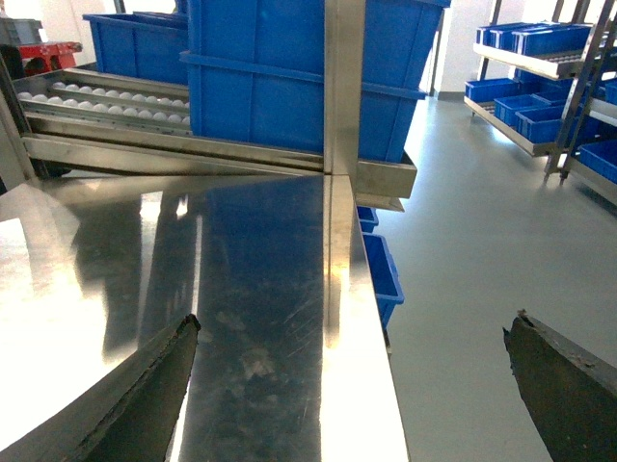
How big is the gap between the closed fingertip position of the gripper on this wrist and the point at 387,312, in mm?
1025

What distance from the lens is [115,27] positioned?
1.122m

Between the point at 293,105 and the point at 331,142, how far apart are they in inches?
5.05

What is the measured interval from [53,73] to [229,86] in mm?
664

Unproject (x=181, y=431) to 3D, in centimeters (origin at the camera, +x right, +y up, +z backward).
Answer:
(-10.2, -14.8, -29.5)

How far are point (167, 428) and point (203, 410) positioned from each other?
24.8cm

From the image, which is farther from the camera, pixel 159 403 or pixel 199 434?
pixel 199 434

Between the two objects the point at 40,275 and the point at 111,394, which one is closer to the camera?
the point at 111,394

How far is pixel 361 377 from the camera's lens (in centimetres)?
34.1

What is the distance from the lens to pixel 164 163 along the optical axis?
0.761m

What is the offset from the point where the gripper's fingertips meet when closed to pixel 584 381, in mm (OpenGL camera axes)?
(42, -4, 28)

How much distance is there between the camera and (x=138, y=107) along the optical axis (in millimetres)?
1033

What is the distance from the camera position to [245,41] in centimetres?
72.7

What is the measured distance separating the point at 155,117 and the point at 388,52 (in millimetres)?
584

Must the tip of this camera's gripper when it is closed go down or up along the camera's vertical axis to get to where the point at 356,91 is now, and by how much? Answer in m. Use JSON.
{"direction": "up", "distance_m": 0.281}

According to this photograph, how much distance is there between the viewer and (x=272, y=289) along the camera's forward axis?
450mm

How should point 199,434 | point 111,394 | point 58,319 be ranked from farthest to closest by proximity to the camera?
1. point 58,319
2. point 199,434
3. point 111,394

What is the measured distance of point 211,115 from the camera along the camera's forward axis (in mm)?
801

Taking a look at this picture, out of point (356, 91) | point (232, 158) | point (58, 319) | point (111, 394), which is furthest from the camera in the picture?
point (232, 158)

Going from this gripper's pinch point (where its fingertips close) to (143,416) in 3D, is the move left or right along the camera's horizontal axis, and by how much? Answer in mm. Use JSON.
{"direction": "left", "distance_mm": 44}

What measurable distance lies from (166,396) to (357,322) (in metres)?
0.328

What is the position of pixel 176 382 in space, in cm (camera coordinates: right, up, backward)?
(-3.3, -3.4, -9.2)

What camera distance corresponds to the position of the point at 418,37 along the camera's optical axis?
70.7cm

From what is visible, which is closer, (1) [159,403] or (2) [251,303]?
(1) [159,403]

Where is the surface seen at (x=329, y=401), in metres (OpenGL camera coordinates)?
(0.011, -0.135, -0.319)

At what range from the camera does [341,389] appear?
0.330 m

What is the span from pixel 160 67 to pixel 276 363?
44.87 inches
